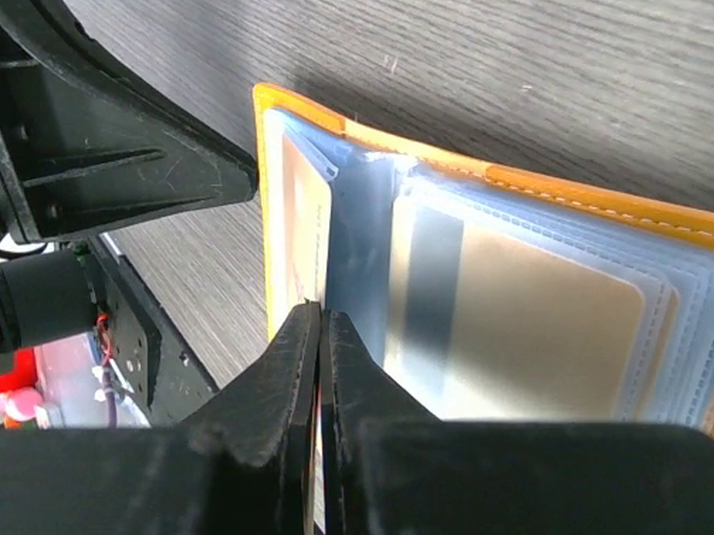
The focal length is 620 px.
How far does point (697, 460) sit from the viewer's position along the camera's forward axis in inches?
1.32

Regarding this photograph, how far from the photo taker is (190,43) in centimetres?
25.8

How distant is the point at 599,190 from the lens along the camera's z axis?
0.372 feet

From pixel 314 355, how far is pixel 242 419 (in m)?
0.032

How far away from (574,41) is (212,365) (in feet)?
0.820

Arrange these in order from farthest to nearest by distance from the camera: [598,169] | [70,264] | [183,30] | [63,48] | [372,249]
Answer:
[70,264], [183,30], [63,48], [372,249], [598,169]

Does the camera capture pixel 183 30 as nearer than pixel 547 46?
No

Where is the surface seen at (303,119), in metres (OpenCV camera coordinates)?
(-0.015, -0.041, 0.169)

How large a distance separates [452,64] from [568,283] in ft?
0.211

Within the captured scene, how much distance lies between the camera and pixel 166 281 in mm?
346

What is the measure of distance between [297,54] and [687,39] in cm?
12.4

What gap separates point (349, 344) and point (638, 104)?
0.071 metres

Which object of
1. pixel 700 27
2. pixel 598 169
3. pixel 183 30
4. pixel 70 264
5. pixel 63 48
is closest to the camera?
pixel 700 27

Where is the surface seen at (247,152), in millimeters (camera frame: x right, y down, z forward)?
(-43, -45, 239)

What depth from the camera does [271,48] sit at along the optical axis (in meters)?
0.210

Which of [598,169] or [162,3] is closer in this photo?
[598,169]

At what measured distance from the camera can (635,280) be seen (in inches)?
4.28

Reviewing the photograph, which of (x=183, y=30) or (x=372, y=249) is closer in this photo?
(x=372, y=249)

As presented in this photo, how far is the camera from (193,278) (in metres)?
0.313

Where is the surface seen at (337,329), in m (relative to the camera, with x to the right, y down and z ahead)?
(-0.004, 0.012, 0.122)

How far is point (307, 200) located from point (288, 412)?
3.50 inches

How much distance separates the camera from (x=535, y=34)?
0.132 meters

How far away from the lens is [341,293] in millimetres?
152
